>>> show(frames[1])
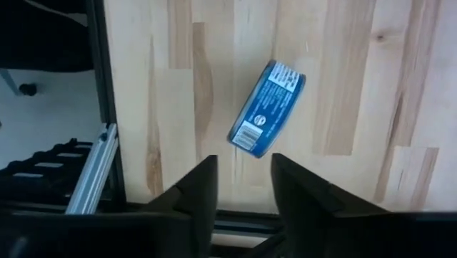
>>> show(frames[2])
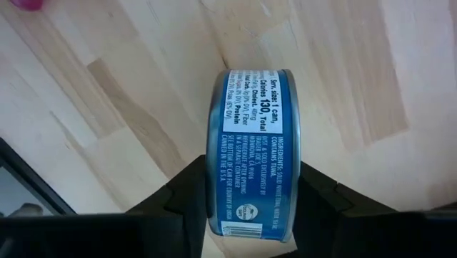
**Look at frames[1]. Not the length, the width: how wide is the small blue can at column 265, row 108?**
The estimated width of the small blue can at column 265, row 108 is 33 mm.

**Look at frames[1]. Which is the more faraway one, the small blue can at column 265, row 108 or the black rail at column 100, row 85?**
Between the small blue can at column 265, row 108 and the black rail at column 100, row 85, the object deeper in the scene is the black rail.

